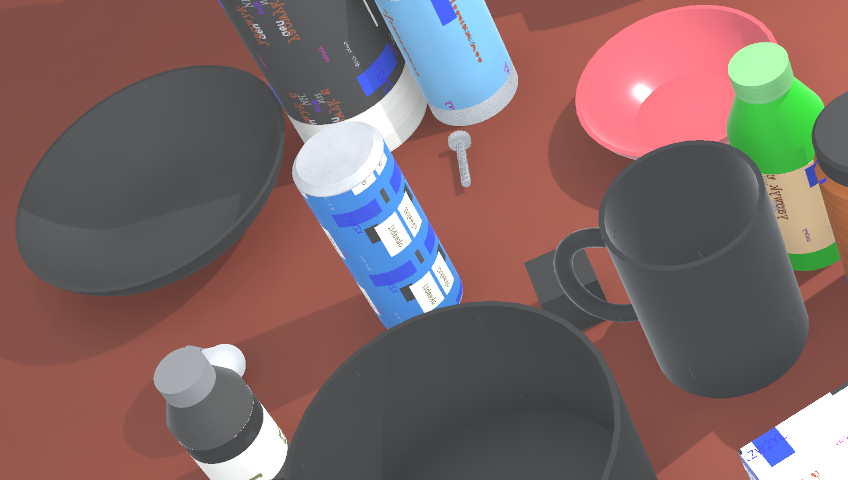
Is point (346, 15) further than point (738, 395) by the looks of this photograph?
Yes

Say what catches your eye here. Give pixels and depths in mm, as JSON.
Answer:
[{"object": "bottle", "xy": [782, 148], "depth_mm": 848}, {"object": "bolt", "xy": [460, 147], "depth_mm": 1062}]

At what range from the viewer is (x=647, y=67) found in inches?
41.09

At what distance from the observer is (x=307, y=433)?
0.850 metres

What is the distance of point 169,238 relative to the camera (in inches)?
43.90

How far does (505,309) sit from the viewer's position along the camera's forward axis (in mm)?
851

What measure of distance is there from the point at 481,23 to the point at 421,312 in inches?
7.64

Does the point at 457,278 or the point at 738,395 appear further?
the point at 457,278

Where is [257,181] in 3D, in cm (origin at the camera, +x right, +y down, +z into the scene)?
(-10.9, -3.8, 111.2)

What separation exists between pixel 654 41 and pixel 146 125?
36.0cm

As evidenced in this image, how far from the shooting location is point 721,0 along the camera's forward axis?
3.533 ft

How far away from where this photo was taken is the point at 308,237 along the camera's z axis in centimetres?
107.4

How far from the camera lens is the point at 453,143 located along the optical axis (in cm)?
106.8

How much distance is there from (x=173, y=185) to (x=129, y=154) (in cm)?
4.6

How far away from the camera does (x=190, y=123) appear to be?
116.6 centimetres

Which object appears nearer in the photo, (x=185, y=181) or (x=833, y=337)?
(x=833, y=337)

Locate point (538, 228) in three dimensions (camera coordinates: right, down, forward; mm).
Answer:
(68, -7, 1008)

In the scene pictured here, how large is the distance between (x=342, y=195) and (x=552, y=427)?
0.546ft
